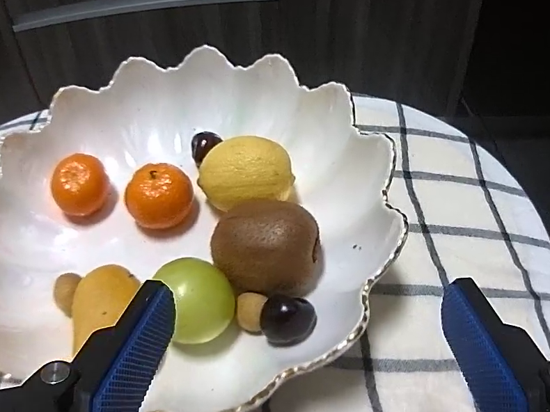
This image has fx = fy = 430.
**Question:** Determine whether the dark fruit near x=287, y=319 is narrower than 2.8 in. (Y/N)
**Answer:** Y

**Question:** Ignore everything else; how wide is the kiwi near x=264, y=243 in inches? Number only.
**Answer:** 2.4

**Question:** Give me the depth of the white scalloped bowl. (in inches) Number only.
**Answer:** 13.3

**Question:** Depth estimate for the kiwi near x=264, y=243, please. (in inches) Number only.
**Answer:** 8.9

